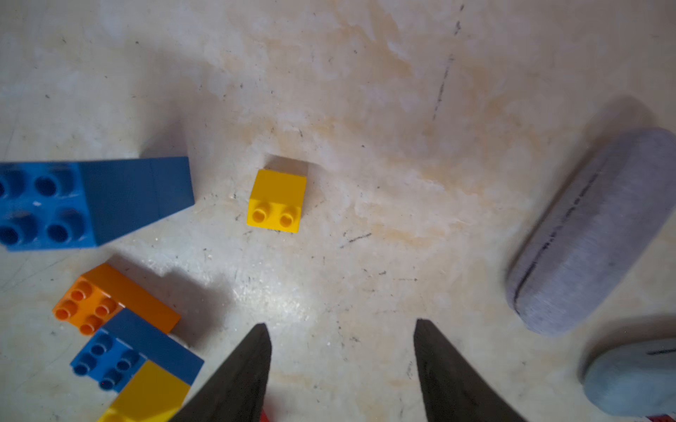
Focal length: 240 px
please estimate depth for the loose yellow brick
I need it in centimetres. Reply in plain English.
Close to 14.6cm.
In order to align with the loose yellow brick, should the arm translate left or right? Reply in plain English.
The answer is left.
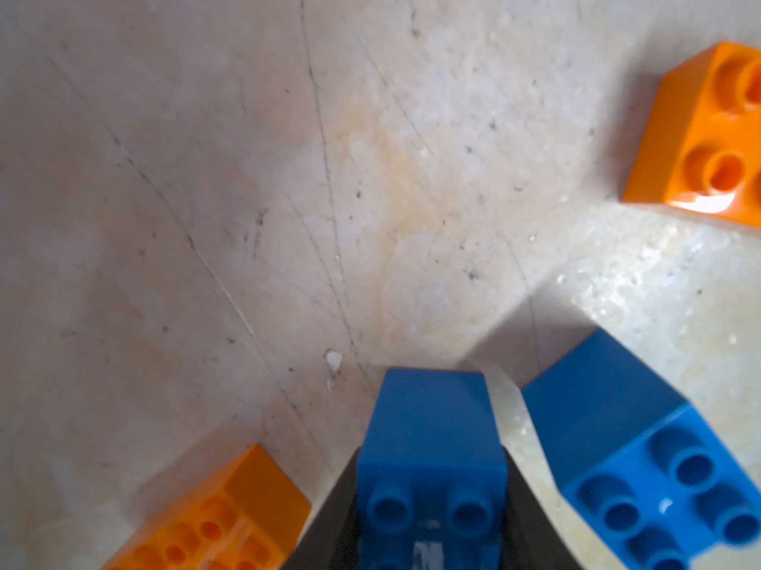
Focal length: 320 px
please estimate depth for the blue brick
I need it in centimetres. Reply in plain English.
Close to 6.8cm.
